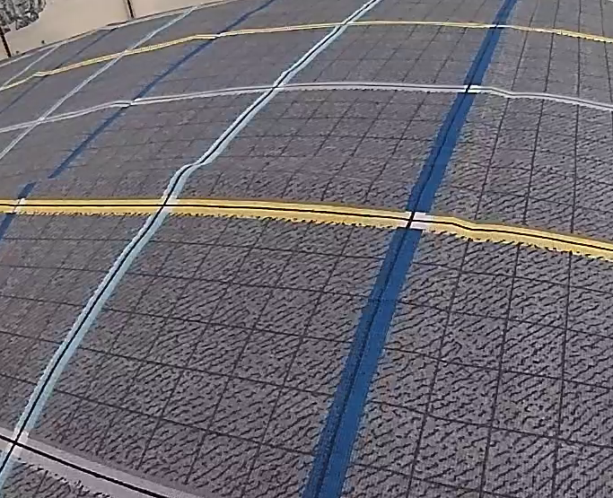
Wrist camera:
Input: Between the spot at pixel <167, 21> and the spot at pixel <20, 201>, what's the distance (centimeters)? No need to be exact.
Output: 30 centimeters
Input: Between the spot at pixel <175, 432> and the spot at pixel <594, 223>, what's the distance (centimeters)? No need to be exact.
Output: 14 centimeters
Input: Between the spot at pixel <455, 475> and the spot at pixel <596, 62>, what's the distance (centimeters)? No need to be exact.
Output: 26 centimeters
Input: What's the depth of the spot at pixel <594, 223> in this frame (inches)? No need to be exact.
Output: 6 inches
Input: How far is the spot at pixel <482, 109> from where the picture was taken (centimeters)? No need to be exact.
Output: 24 centimeters
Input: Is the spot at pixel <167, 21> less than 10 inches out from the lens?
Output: No
